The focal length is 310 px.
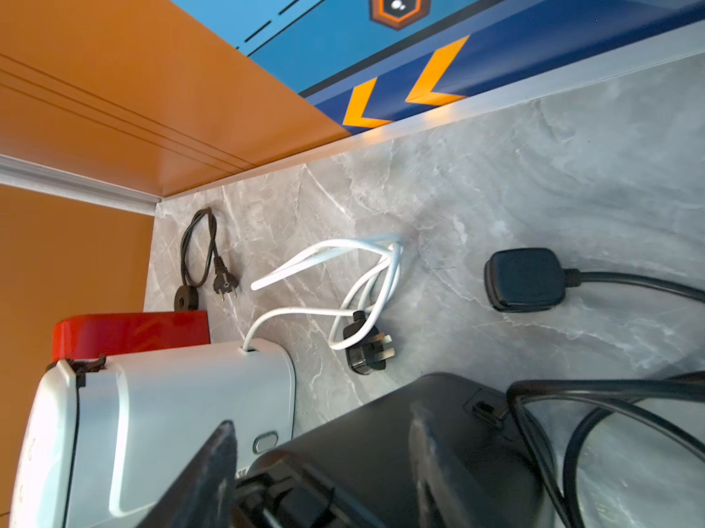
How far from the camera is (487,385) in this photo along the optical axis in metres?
0.26

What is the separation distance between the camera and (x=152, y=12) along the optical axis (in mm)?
232

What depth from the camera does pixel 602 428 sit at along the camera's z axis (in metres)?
0.22

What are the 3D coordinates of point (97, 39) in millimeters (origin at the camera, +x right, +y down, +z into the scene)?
(-235, -192, 259)

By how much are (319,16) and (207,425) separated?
1.156ft

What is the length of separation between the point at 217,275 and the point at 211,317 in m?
0.09

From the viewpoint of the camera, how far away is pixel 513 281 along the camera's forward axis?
23.0 centimetres

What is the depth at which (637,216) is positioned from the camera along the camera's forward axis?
22.7cm

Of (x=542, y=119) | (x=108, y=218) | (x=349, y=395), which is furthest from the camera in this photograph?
(x=108, y=218)

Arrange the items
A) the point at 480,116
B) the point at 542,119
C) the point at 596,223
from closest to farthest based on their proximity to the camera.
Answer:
the point at 596,223
the point at 542,119
the point at 480,116

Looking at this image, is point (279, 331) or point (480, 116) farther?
point (279, 331)

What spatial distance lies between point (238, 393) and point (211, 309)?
0.25m

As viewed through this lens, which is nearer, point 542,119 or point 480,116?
point 542,119

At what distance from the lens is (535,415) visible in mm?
246

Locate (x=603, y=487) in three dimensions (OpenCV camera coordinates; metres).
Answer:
(0.162, 0.136, 0.220)

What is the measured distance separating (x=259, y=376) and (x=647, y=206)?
0.36 m

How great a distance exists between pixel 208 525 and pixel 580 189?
0.29m

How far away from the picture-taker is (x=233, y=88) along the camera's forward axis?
1.070 feet

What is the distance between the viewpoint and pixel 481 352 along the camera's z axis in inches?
10.69

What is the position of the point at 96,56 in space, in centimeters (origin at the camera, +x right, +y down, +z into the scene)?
(-25.3, -19.1, 27.9)

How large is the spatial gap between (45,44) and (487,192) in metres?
0.43

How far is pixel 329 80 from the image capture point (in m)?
0.31

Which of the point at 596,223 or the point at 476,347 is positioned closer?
the point at 596,223
